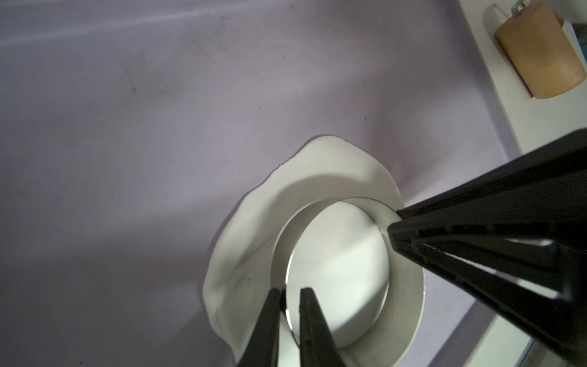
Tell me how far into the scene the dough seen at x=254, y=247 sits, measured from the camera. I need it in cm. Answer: 10.8 centimetres
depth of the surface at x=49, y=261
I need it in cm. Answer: 8.1 centimetres
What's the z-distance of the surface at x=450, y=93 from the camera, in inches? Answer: 7.3 inches
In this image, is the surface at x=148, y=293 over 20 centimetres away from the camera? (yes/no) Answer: no
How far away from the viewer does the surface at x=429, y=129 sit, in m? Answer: 0.168 metres
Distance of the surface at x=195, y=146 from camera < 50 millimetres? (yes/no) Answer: no
